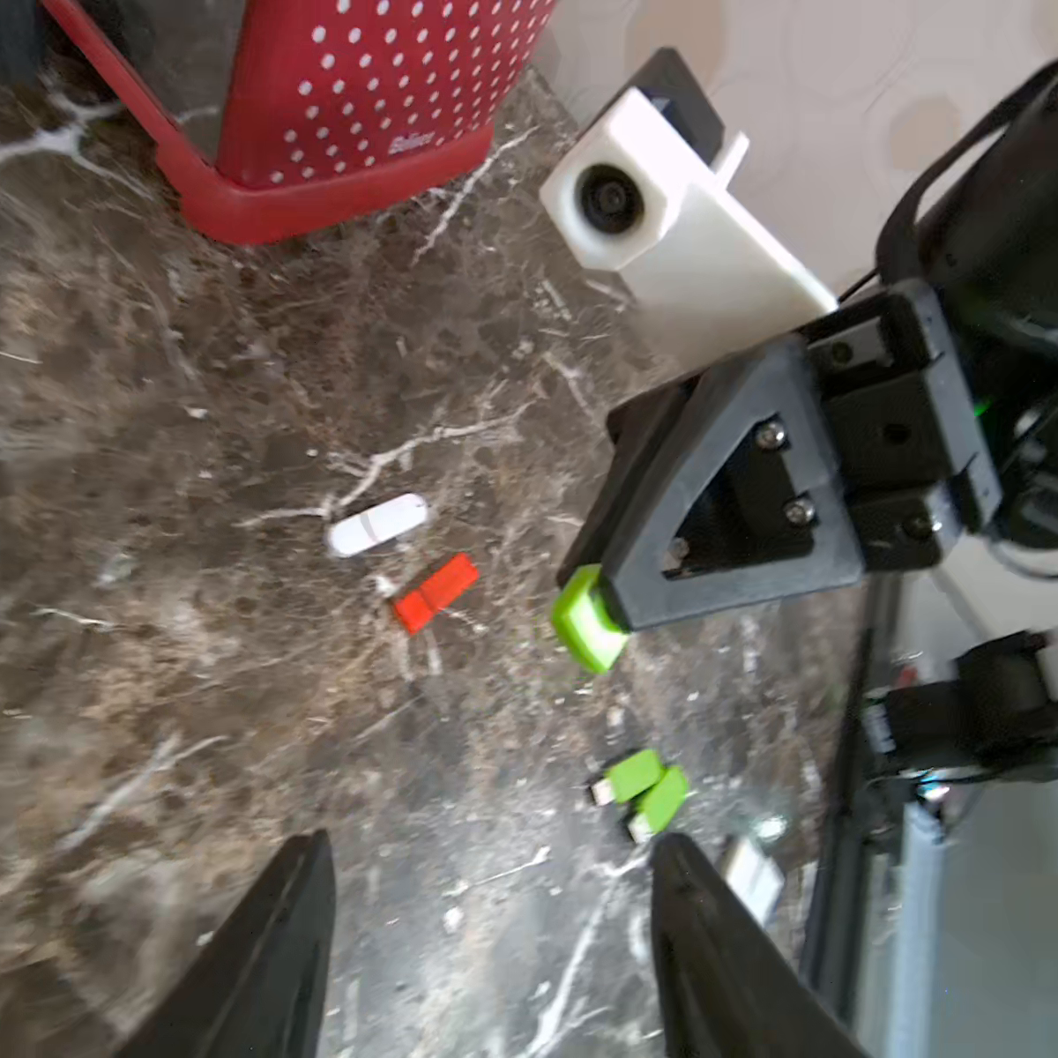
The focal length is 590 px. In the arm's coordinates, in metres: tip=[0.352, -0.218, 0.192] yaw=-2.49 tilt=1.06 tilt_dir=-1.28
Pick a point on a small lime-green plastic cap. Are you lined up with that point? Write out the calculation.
Small lime-green plastic cap: at (585, 626)
Going straight down, the gripper lands at: (236, 866)
Gap right in the image ~ 0.033 m
Gap up in the image ~ 0.047 m
Image right, in the arm's axes = (cos(yaw), sin(yaw)) = (cos(-2.49), sin(-2.49)) = (-0.795, -0.606)
Image up, in the arm's axes = (-sin(yaw), cos(yaw)) = (0.606, -0.795)
Move = gap right * image right + gap up * image up = 0.033 * (-0.795, -0.606) + 0.047 * (0.606, -0.795) = (0.002, -0.057) m
Goal = tip + move = (0.352, -0.218) + (0.002, -0.057) = (0.354, -0.275) m
Length of the move = sqrt(0.002**2 + (-0.057)**2) = 0.057 m
Lined up (within 0.02 m)? 0.057 >= 0.02, so no
